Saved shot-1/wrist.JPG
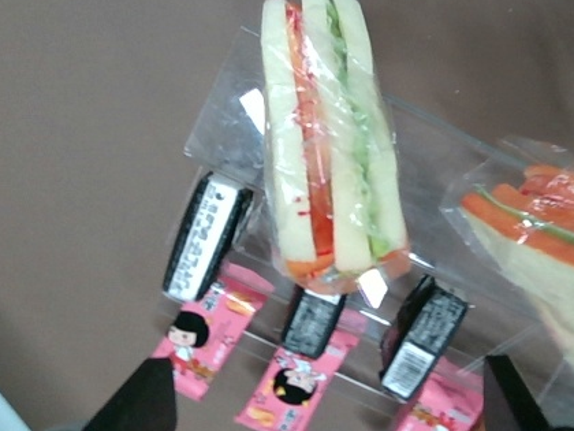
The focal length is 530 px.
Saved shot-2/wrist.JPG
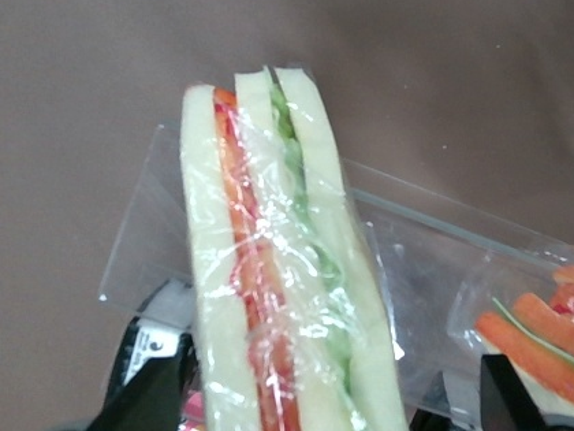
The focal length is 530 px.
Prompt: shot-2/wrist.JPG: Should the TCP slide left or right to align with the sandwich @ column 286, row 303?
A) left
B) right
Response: A)

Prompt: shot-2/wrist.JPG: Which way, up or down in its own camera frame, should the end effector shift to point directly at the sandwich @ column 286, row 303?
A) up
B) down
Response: A)

